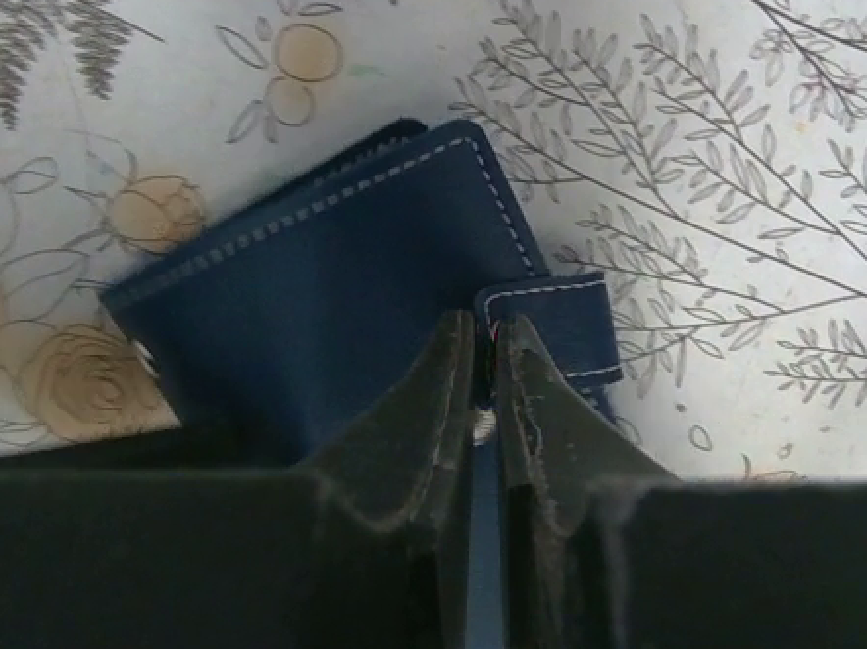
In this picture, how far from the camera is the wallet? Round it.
6 inches
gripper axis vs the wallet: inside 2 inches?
yep
